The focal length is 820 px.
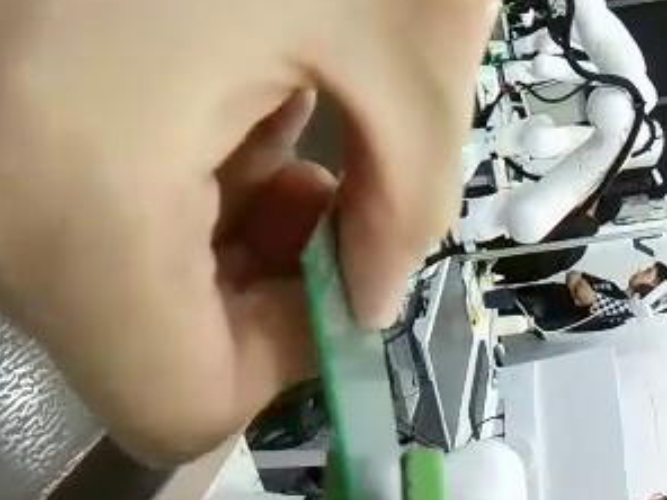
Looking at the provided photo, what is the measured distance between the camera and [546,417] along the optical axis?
2397 mm

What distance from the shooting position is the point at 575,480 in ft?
7.295

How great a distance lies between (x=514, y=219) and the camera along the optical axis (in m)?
1.920

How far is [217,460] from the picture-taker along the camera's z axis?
788mm

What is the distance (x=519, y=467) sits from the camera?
3.112 ft

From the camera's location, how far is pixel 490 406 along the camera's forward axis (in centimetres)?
260.7

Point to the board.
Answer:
(341, 417)

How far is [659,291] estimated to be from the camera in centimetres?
408.4
